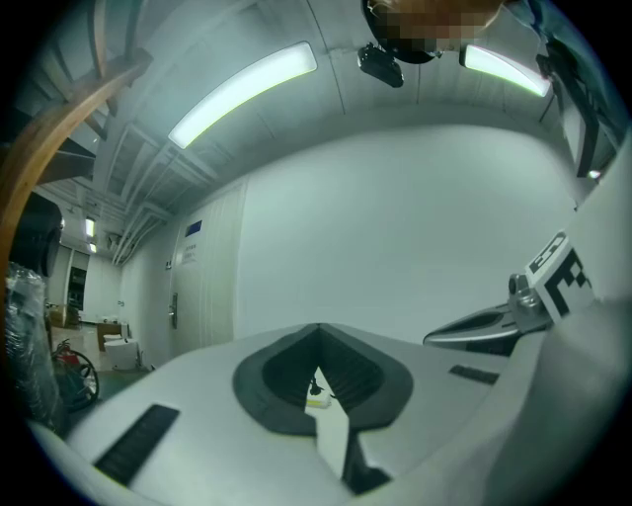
From the camera's point of view, which is nearer: the spot at pixel [352, 118] or the spot at pixel [326, 348]? Tell me briefly.
The spot at pixel [326, 348], by the look of it.
The spot at pixel [240, 187] is how far from the camera? Answer in a sentence.
I'd say 112.8 cm.
What distance separates the spot at pixel [338, 353] from the camera? Tell me briefly.
Estimated at 8.0 cm.
